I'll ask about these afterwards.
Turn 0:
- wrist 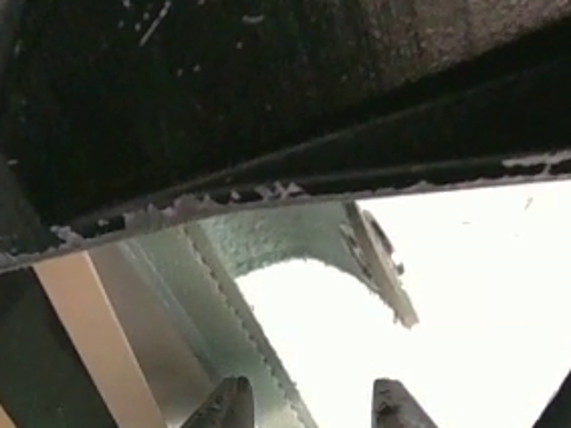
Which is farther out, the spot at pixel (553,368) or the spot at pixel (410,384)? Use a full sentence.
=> Between the spot at pixel (553,368) and the spot at pixel (410,384), the one lying at greater depth is the spot at pixel (553,368).
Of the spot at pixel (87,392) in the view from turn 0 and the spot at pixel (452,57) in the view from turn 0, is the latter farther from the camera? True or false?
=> False.
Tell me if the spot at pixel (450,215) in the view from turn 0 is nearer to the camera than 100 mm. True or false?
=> False.
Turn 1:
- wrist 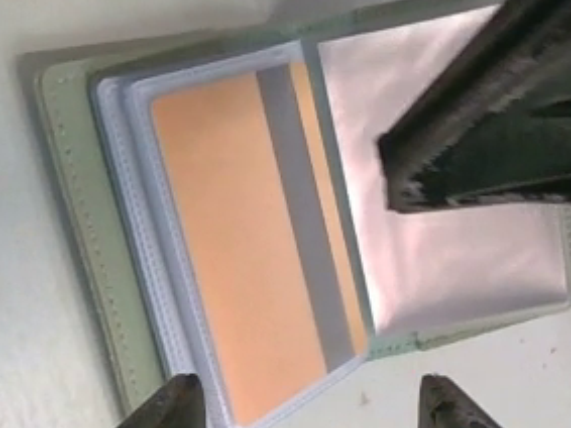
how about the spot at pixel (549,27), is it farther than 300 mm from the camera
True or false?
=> False.
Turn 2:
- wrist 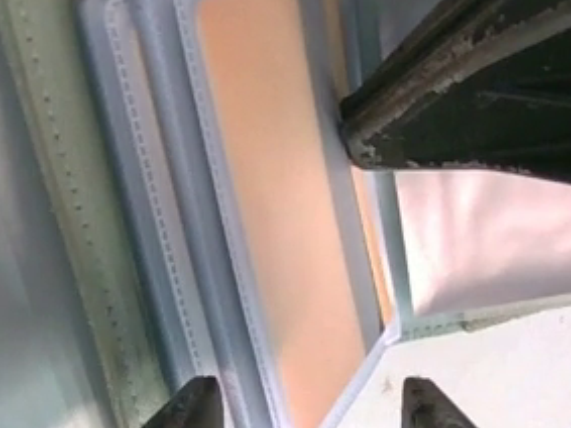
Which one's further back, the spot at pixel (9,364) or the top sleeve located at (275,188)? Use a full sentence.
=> Depth comparison of the spot at pixel (9,364) and the top sleeve located at (275,188): the farther is the top sleeve located at (275,188).
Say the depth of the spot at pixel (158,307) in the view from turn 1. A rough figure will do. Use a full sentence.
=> In camera coordinates, the spot at pixel (158,307) in the view from turn 1 has a depth of 208 mm.
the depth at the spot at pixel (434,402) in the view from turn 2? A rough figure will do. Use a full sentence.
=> The z-distance from the camera to the spot at pixel (434,402) in the view from turn 2 is 126 mm.
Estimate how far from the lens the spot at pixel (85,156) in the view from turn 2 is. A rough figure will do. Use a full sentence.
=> The spot at pixel (85,156) in the view from turn 2 sits 146 mm from the camera.
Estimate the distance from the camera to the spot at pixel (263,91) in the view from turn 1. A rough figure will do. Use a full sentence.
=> The distance from the camera to the spot at pixel (263,91) in the view from turn 1 is 229 mm.
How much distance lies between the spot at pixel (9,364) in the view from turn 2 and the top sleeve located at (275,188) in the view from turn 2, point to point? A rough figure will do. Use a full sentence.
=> The segment joining the spot at pixel (9,364) in the view from turn 2 and the top sleeve located at (275,188) in the view from turn 2 has a length of 56 mm.
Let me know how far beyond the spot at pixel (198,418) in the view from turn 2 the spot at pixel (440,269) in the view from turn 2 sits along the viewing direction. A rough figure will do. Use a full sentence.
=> Along the optical axis, the spot at pixel (440,269) in the view from turn 2 is offset behind the spot at pixel (198,418) in the view from turn 2 by 84 mm.
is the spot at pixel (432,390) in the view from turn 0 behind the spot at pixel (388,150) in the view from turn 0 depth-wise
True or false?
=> True.
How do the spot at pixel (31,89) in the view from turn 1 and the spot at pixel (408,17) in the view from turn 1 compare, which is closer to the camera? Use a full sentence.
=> Weighing the spot at pixel (31,89) in the view from turn 1 against the spot at pixel (408,17) in the view from turn 1 for camera distance, the nearer is the spot at pixel (31,89) in the view from turn 1.
